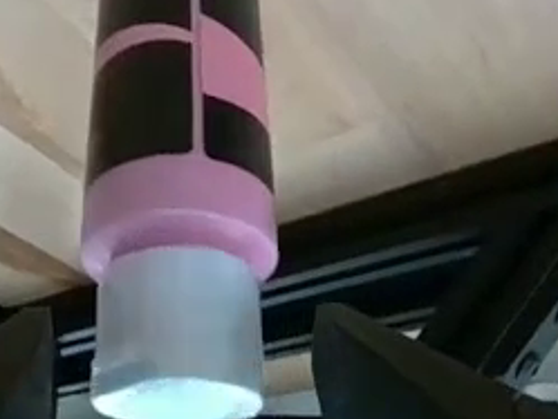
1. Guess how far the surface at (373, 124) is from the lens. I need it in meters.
The surface at (373, 124) sits about 0.222 meters away.
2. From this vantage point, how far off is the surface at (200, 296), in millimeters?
I'd say 109 millimeters.
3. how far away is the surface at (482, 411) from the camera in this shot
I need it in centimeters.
Roughly 7.8 centimeters.
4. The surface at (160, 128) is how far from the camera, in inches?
Its depth is about 4.7 inches.
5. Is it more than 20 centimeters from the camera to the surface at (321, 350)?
No.
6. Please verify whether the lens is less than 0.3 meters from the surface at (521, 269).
Yes.
